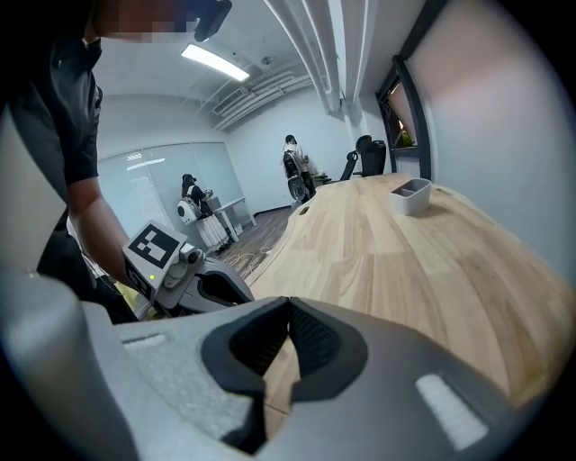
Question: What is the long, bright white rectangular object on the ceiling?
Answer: It is a ceiling light.

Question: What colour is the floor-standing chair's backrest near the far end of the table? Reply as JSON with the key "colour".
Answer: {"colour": "black"}

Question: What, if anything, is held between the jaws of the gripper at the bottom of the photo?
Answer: The gripper isn't holding anything.

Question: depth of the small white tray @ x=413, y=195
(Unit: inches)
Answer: About 12.1 in from the camera.

